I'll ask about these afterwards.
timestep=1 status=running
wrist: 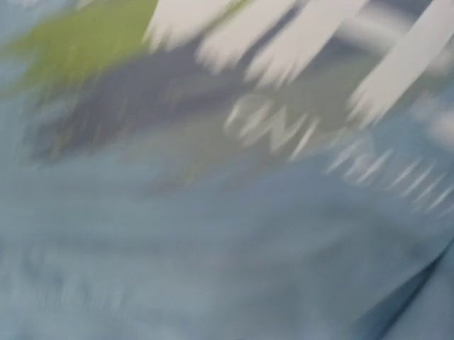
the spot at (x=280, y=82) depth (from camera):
160 mm.
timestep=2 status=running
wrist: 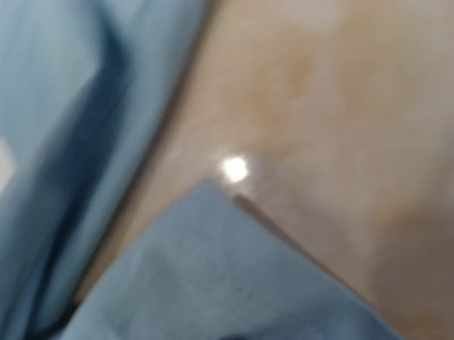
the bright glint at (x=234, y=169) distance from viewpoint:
101 mm.
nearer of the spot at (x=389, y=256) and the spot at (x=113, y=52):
The spot at (x=389, y=256).
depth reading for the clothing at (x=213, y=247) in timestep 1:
153 mm.
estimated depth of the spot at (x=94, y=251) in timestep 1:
157 mm.
